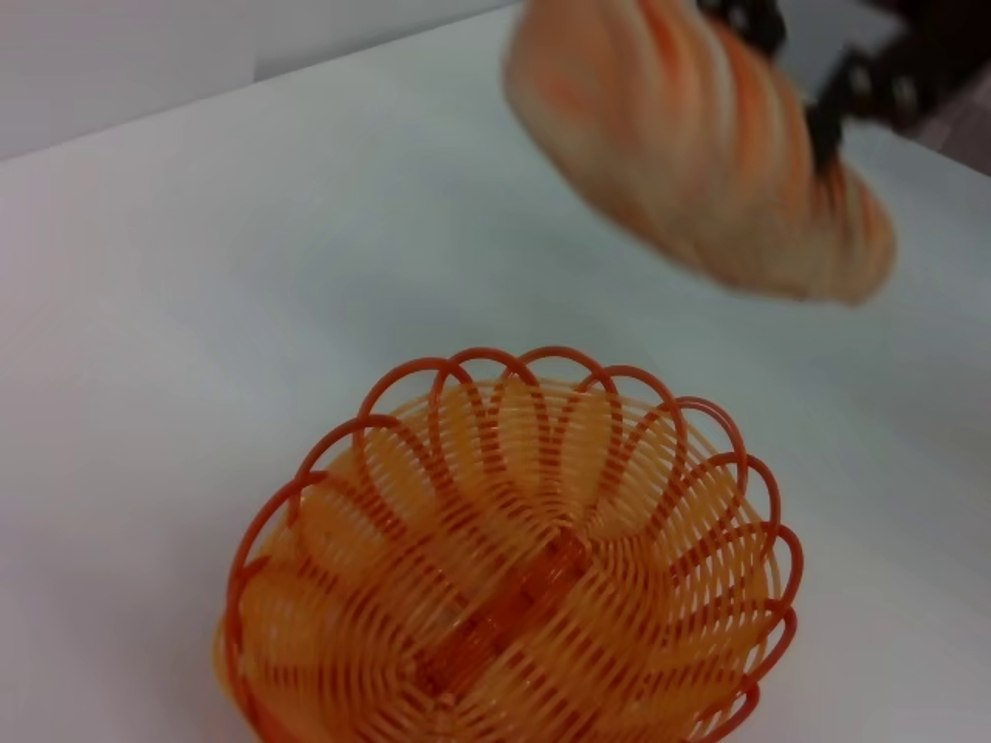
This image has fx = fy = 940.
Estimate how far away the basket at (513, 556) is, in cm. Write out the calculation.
Actual span: about 15.7 cm
Edges: (240, 544), (799, 544)
Span in pixels = 799 - 240 = 559 px
Distance from the camera = focal length * actual span / span in pixels = 940 * 15.7 / 559 = 26.4 cm
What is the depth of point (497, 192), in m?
0.49
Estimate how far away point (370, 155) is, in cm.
48.6
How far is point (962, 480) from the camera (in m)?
0.40
